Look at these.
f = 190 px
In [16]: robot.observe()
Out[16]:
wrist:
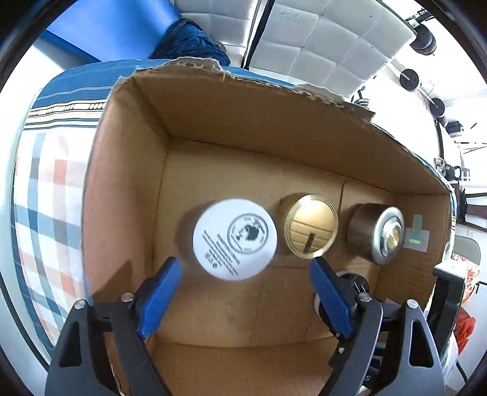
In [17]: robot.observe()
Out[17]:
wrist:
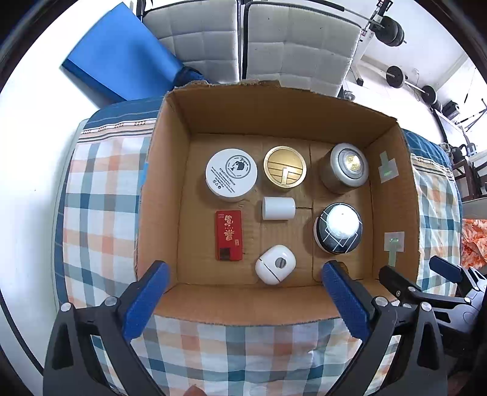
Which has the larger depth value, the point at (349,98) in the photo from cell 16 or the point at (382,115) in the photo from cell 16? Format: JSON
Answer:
{"answer": "point at (382,115) in the photo from cell 16"}
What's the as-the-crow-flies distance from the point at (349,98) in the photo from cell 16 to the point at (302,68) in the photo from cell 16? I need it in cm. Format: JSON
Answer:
{"answer_cm": 23.7}
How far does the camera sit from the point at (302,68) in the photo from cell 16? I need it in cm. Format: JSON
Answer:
{"answer_cm": 48.4}
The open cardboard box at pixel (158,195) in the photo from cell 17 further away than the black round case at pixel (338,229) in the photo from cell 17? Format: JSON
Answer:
{"answer": false}
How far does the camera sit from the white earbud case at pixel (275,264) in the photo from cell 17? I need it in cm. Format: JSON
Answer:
{"answer_cm": 24.0}
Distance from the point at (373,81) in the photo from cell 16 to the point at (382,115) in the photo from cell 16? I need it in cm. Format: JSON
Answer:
{"answer_cm": 36.9}
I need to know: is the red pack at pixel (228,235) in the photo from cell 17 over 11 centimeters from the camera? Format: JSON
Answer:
{"answer": true}
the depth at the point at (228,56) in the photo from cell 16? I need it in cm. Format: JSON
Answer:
{"answer_cm": 48.9}
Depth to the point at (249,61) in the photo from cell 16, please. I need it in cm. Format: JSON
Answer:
{"answer_cm": 49.2}
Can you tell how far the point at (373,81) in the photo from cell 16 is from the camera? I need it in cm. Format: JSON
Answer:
{"answer_cm": 108.6}
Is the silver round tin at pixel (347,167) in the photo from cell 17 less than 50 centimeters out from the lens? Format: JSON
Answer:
{"answer": true}
